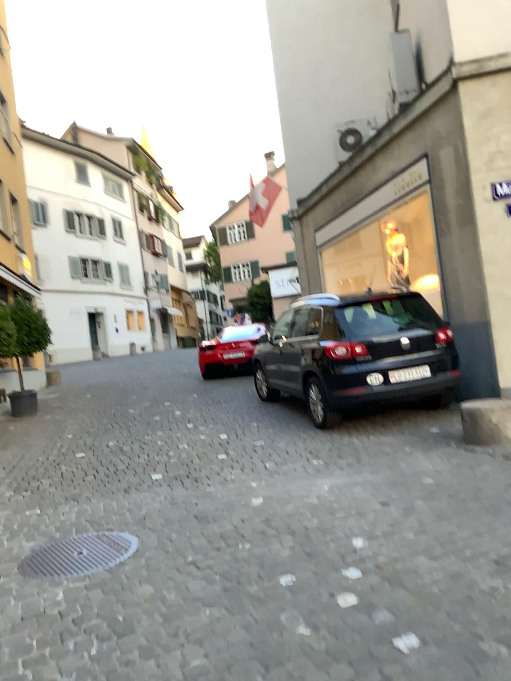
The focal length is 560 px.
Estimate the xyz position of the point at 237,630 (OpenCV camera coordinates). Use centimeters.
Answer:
(-8, 133, 250)

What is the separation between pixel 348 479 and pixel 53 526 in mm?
2394

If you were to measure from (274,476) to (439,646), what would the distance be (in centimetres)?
276

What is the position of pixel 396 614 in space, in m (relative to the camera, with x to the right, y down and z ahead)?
(0.65, 1.28, 2.54)

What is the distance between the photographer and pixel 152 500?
14.9 feet

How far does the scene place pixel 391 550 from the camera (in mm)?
3254

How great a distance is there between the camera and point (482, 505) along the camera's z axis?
397 cm

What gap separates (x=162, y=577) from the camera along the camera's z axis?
309 cm

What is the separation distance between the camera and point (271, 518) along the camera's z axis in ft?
12.8

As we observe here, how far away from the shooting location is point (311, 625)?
8.20 feet

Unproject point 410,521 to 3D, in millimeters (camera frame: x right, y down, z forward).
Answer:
(1036, 1255, 3725)

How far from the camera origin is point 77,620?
8.87ft

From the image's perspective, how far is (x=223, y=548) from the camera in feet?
11.3

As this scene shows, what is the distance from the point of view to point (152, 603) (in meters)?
2.81
